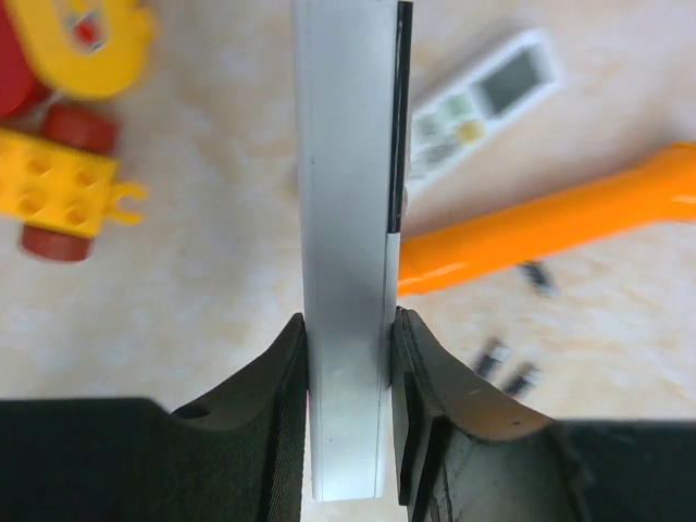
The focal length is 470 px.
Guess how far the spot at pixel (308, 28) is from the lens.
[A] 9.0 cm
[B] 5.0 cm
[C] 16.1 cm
[A]
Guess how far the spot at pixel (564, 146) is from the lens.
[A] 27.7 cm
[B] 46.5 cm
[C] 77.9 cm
[A]
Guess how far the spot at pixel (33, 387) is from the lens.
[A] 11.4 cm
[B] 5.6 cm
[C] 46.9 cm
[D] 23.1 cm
[D]
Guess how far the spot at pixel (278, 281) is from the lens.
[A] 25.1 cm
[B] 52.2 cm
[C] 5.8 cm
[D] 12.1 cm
[A]
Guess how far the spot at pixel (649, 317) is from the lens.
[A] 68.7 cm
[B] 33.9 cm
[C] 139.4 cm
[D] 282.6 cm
[B]
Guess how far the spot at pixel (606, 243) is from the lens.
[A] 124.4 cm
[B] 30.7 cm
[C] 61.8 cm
[B]
